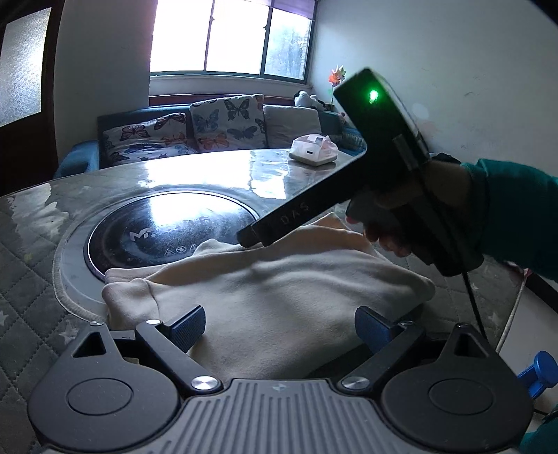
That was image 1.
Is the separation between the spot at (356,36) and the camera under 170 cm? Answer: no
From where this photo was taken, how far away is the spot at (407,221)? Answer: 19 cm
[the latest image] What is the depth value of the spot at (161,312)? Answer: 17 cm
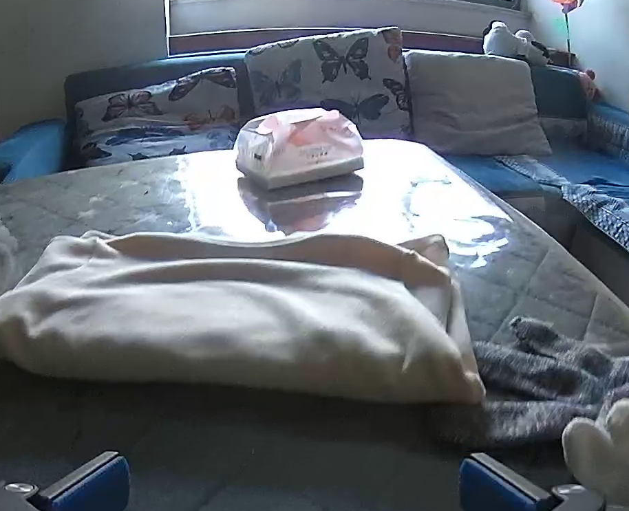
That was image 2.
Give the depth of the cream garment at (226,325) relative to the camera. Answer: 25 cm
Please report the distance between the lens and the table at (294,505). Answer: 19 cm
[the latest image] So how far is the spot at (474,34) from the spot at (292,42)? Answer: 145 cm
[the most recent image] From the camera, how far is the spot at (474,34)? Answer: 274 cm
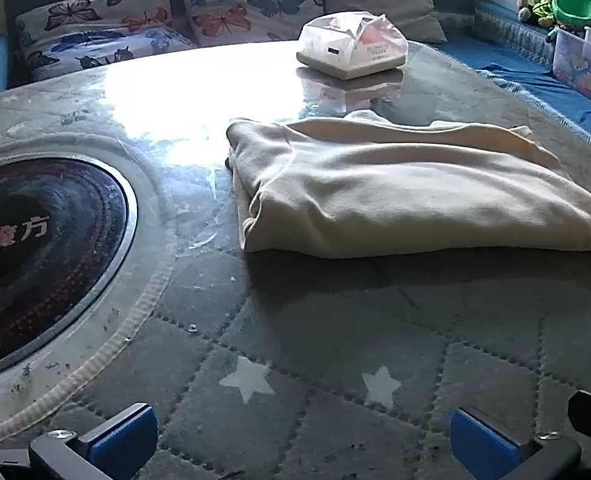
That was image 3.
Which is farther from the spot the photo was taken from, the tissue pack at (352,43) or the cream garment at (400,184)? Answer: the tissue pack
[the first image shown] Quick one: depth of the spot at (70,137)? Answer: 130 cm
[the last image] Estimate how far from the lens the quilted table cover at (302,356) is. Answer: 21 cm
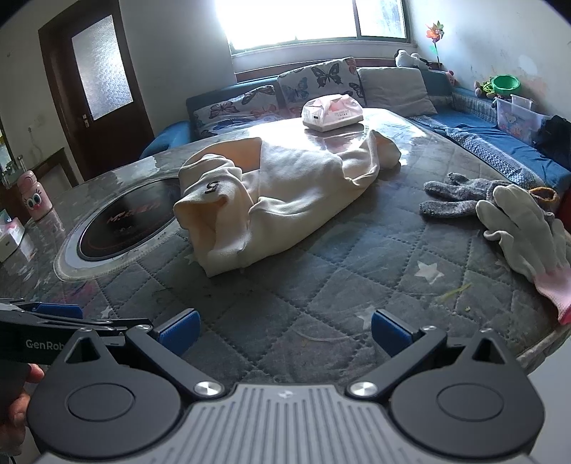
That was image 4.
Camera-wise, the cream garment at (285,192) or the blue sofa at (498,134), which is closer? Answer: the cream garment
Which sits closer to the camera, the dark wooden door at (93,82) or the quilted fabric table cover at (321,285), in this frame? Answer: the quilted fabric table cover
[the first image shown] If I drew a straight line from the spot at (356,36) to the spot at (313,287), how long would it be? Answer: 314 cm
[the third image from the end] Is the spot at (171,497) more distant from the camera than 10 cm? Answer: yes
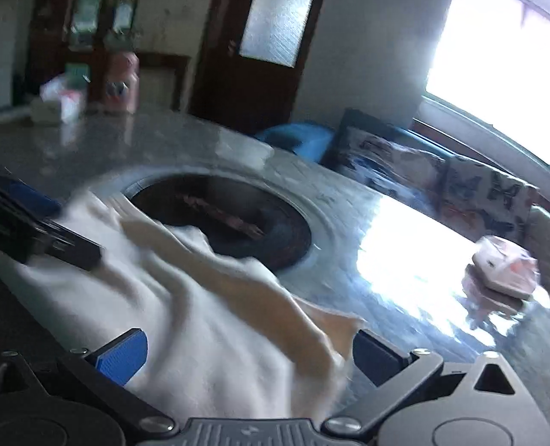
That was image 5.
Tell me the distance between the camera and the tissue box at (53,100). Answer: 50 cm
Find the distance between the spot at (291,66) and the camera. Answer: 222 cm
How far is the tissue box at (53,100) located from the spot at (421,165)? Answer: 175 cm
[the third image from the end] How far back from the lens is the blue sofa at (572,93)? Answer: 165 cm
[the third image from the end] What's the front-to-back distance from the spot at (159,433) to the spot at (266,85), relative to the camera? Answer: 30 cm
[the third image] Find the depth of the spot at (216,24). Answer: 168 cm
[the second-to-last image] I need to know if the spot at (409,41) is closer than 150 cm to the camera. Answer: no
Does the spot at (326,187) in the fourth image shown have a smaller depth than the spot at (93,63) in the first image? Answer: yes
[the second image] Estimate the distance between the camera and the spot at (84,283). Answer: 29 cm
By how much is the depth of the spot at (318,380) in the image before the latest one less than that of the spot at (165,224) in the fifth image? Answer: 17 cm
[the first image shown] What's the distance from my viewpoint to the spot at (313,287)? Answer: 22 cm
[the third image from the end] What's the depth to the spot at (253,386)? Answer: 20 cm
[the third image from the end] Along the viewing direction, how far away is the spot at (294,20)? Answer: 181 cm
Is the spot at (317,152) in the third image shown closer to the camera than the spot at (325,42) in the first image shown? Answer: yes
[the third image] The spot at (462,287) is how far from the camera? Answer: 25 cm
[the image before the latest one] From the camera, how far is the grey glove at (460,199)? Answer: 26 cm
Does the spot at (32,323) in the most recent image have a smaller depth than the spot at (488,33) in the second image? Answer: yes
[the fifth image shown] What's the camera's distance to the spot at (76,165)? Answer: 39 cm
